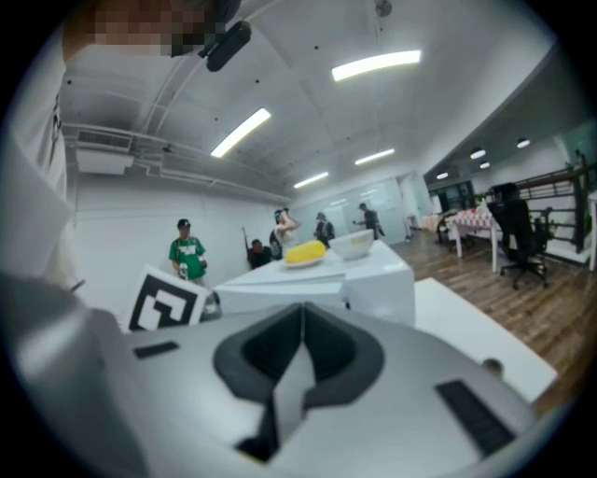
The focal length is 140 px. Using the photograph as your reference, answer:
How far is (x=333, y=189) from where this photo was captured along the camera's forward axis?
517.8 cm

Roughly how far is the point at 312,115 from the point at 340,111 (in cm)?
69.9

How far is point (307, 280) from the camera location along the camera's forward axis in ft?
0.849

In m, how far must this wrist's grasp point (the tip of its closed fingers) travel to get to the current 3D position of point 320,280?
0.150

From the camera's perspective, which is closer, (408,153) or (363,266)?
(363,266)

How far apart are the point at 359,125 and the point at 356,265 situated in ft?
14.910

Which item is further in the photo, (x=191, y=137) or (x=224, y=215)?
(x=224, y=215)

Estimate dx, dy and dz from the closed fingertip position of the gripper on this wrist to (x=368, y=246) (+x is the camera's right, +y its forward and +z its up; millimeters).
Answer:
(144, 162, 35)

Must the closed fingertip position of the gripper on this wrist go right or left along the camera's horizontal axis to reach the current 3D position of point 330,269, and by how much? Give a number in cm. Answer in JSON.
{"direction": "right", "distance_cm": 6.5}

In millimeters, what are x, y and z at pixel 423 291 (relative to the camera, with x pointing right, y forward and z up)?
(513, 460, -230)

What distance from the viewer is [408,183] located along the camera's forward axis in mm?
4061

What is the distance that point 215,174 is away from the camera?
9.595ft

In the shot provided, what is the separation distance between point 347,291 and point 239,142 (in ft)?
13.308

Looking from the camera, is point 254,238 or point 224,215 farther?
point 254,238

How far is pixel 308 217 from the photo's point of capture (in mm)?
5608

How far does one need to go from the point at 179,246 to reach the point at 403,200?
238.13 inches

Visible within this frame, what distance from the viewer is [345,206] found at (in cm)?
498.7

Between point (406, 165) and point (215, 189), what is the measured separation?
5.991 metres

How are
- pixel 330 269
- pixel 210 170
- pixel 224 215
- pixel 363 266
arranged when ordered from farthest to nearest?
pixel 224 215 → pixel 210 170 → pixel 330 269 → pixel 363 266

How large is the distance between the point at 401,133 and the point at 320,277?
19.021 feet

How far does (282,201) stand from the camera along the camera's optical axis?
18.651ft

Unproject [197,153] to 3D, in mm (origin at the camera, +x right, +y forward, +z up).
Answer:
(-2272, 2402, 1828)

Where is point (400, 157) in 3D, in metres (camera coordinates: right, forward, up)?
(3.474, 3.922, 2.783)

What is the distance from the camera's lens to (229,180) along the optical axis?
3.257 m

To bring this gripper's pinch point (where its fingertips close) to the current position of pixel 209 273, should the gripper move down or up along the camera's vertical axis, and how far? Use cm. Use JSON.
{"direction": "down", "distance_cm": 73.2}

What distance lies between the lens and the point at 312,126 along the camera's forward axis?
9.994 feet

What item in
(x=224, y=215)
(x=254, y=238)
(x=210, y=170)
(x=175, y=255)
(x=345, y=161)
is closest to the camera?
(x=175, y=255)
